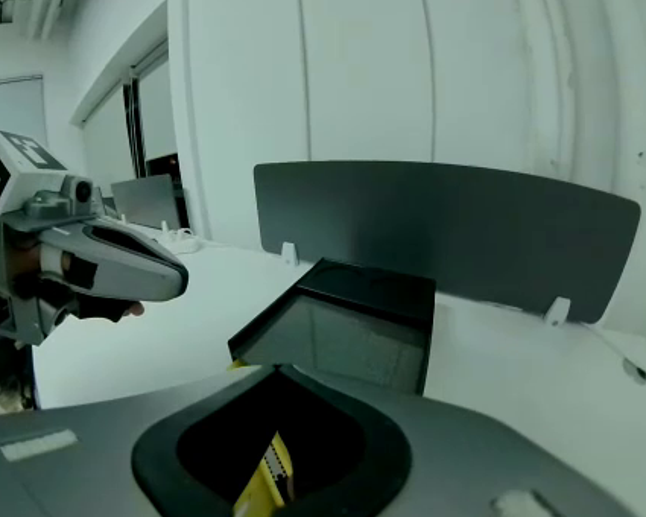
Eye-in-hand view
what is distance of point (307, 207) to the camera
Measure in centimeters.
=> 50.9 cm
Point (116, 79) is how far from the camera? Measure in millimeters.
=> 941 mm
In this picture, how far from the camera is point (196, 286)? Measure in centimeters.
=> 47.8 cm
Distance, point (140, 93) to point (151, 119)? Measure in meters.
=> 0.233 m
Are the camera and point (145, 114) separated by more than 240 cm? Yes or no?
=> no
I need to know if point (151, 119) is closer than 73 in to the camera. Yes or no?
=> yes
